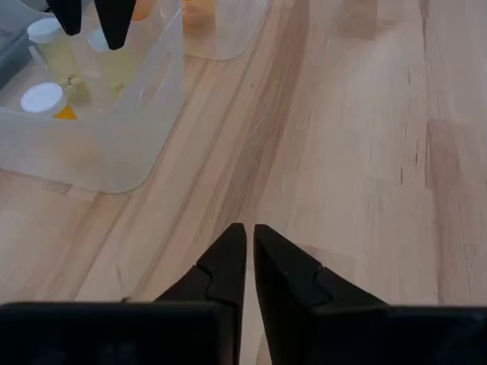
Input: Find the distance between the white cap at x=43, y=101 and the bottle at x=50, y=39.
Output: Approximately 8.0 centimeters
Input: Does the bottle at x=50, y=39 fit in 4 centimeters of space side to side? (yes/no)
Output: Yes
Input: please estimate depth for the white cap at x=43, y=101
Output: Approximately 20.1 centimeters
